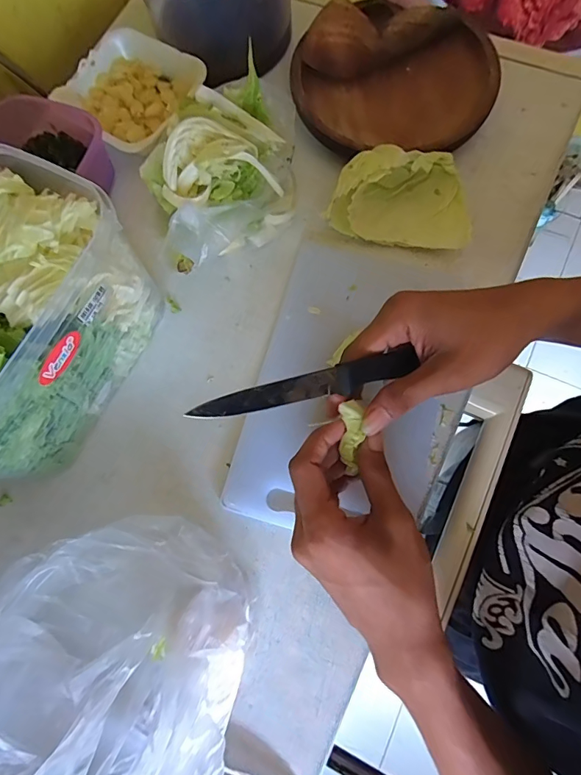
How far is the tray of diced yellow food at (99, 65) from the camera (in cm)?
41.9
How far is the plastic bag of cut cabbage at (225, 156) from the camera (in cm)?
36.2
